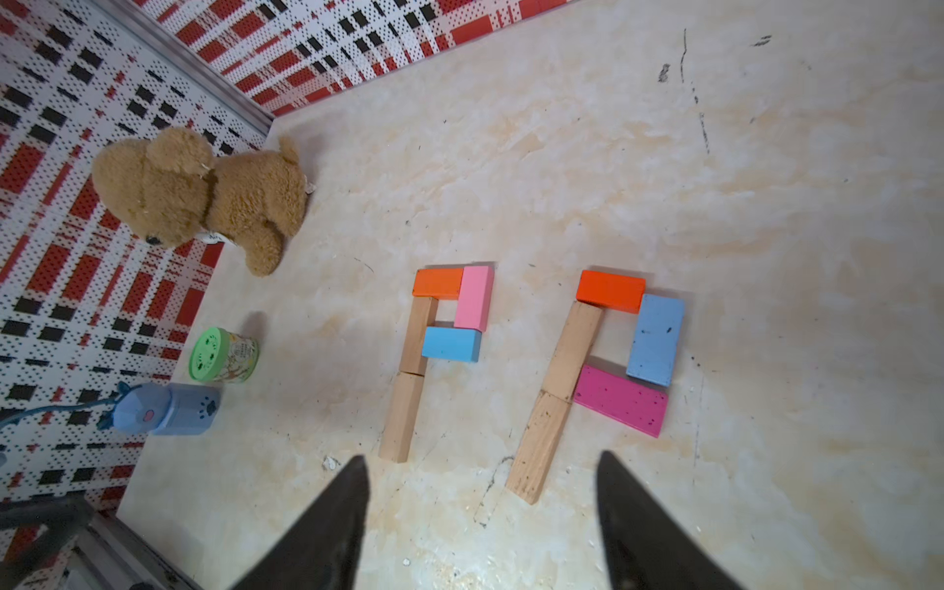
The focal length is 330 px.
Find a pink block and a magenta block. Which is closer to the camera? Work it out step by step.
Pink block: pixel (475, 297), depth ≈ 32.6 cm
Magenta block: pixel (620, 400), depth ≈ 24.3 cm
Compare the depths: 24.3 < 32.6
Closer to the camera: magenta block
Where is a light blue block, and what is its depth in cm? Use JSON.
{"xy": [452, 343], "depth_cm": 32.0}
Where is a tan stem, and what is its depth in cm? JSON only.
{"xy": [555, 394], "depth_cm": 26.5}
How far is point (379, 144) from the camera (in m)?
0.507
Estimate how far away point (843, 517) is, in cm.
18.8
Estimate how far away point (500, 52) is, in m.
0.452
